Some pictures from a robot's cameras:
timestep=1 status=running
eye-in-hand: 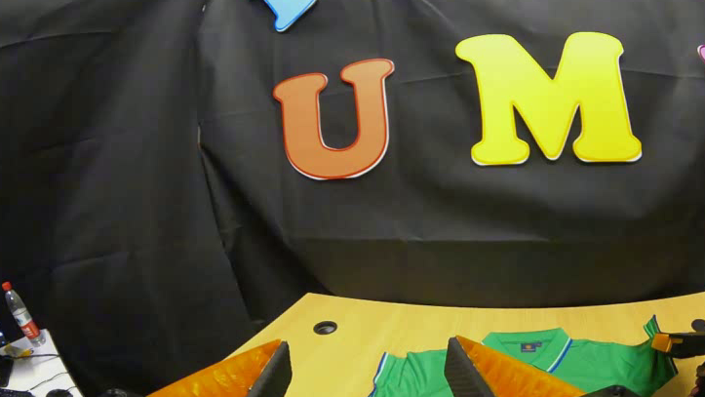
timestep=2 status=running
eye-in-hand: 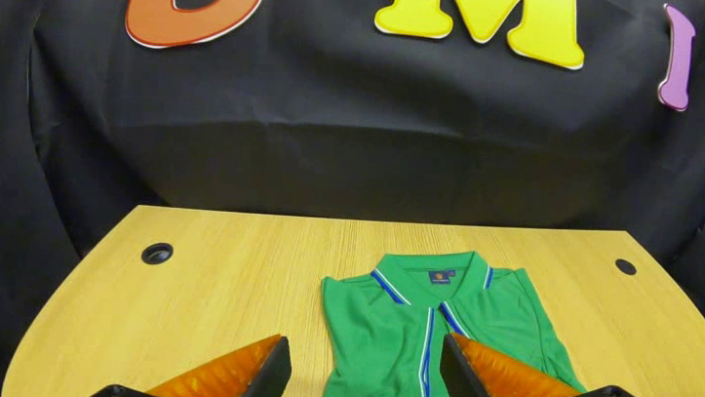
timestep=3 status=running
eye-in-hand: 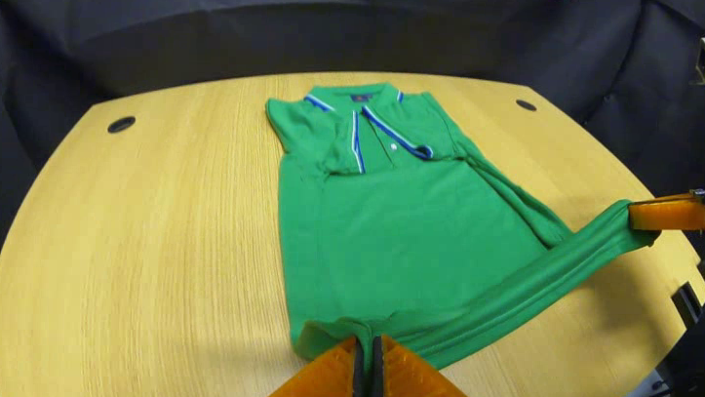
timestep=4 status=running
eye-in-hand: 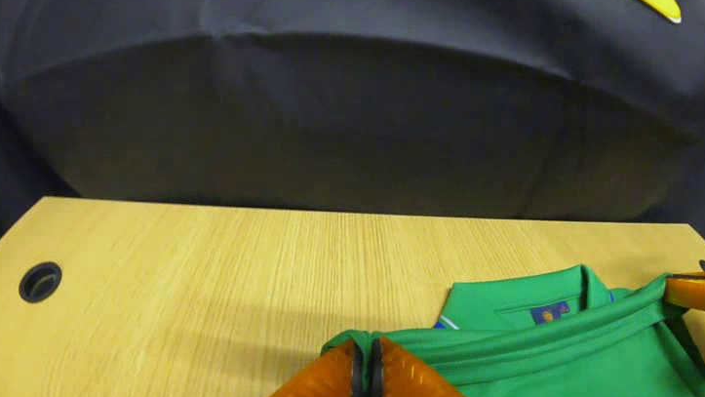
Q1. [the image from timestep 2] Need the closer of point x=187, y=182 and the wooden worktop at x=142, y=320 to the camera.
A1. the wooden worktop at x=142, y=320

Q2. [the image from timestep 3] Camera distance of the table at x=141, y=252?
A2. 9.6 inches

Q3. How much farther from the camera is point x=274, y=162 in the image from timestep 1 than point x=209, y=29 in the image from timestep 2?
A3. 14.9 inches

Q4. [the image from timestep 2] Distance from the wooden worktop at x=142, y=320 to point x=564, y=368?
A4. 18.2 inches

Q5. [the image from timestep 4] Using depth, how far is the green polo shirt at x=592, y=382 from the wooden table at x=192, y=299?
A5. 10.8 inches

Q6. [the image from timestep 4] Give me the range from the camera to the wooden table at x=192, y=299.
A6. 6.8 inches

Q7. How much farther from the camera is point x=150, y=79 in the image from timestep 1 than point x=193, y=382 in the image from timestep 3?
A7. 20.3 inches

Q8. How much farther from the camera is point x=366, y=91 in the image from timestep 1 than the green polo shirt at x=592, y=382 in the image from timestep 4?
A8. 20.0 inches

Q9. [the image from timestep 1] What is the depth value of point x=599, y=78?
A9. 15.8 inches

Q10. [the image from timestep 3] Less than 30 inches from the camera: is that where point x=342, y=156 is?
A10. yes

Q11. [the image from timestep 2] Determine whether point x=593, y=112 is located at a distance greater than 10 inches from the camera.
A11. yes

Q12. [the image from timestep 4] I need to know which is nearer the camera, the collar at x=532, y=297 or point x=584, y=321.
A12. point x=584, y=321

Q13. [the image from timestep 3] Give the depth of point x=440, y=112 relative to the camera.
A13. 18.7 inches

